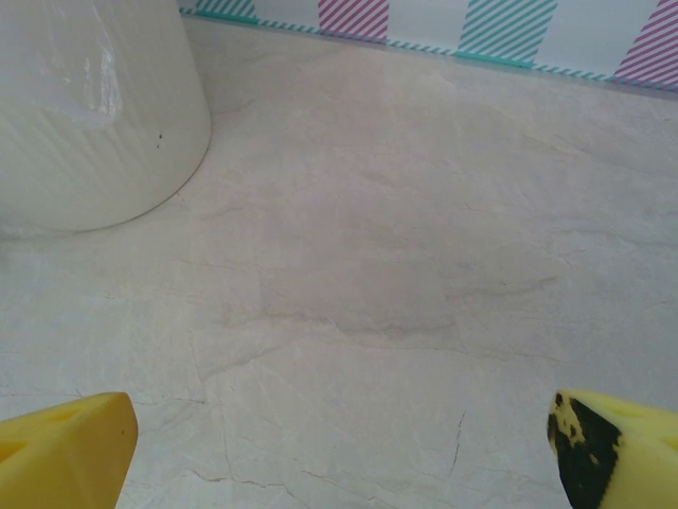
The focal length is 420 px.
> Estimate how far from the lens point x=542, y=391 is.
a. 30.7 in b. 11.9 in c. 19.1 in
b. 11.9 in
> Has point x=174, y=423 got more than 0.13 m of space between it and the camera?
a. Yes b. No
a. Yes
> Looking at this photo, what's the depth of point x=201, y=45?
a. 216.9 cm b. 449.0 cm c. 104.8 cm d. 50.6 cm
d. 50.6 cm
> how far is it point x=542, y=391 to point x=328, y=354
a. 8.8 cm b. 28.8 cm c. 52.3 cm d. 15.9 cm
d. 15.9 cm
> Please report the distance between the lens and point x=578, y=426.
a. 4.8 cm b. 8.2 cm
b. 8.2 cm
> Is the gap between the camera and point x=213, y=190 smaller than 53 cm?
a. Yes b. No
a. Yes
